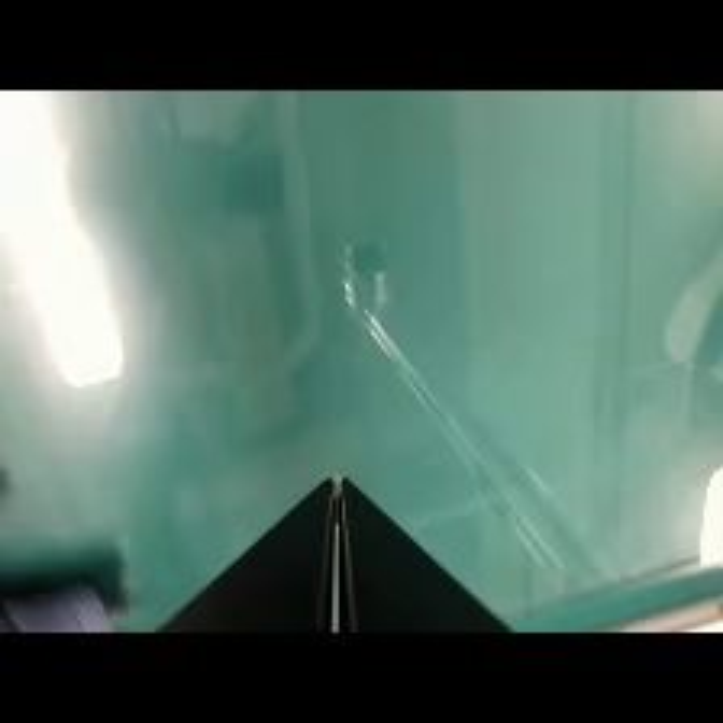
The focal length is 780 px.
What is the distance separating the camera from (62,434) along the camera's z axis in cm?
30.5

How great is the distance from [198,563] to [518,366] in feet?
0.541

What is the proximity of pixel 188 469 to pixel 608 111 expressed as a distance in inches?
8.64

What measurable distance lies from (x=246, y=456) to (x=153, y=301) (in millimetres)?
78

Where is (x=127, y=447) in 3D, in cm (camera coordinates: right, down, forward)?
(-8.5, 3.0, 31.4)

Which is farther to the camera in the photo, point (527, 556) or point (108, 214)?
point (527, 556)

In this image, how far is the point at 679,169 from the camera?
0.315m

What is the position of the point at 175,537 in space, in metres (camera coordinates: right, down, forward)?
(-0.070, 0.071, 0.336)

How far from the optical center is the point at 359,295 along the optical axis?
308 millimetres

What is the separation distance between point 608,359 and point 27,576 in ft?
0.883

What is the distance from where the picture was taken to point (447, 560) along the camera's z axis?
1.232 feet

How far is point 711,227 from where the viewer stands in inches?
12.98

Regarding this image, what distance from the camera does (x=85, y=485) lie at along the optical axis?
31.7 centimetres

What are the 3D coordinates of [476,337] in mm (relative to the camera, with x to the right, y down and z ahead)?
(59, -16, 327)

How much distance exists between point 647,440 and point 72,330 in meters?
0.264

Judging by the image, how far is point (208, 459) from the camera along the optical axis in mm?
323

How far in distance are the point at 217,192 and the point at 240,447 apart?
0.106 m

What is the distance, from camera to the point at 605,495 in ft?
1.243

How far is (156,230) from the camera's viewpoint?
0.282m
